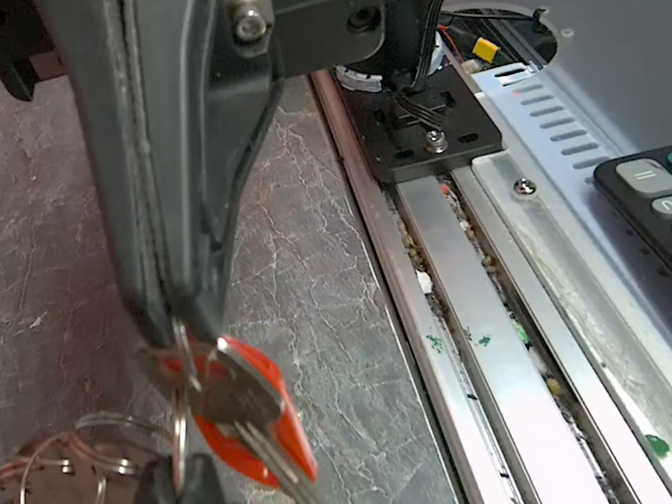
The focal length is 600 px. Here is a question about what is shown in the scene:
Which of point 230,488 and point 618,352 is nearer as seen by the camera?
point 230,488

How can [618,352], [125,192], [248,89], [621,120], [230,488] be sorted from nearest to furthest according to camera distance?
[125,192]
[248,89]
[230,488]
[618,352]
[621,120]

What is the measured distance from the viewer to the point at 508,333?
298 mm

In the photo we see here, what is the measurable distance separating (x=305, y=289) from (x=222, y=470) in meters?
0.092

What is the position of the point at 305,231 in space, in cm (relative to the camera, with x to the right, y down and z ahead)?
(-1.9, -1.1, 34.4)

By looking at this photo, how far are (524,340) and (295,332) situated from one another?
0.097 meters

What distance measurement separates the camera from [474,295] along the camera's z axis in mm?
310

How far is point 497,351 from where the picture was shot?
29.2cm

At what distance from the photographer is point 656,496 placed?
0.835ft

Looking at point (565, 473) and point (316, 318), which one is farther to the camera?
point (316, 318)

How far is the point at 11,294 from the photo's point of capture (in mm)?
335

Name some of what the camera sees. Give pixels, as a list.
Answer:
- keyring (64, 499)
- red-tagged key (243, 404)

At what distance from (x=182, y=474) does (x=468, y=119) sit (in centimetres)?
31.3

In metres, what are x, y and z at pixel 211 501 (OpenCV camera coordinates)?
(-0.018, 0.032, 0.087)

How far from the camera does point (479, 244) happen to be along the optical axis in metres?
0.339

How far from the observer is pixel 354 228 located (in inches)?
13.51

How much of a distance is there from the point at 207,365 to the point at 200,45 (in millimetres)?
45

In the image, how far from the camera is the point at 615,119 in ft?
1.224
